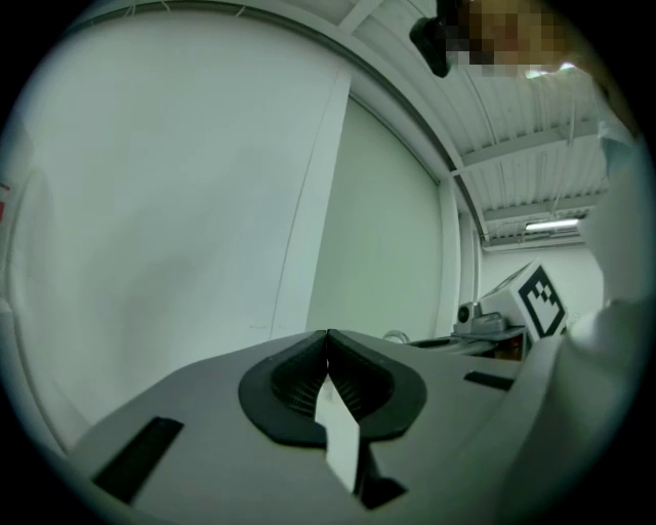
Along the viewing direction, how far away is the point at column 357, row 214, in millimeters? 737 mm
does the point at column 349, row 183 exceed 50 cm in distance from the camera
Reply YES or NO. YES
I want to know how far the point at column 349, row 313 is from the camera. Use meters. 0.670 m
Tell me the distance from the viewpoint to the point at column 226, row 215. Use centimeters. 31.8 cm
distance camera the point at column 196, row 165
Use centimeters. 27.5 cm
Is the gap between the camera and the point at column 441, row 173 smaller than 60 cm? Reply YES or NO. NO
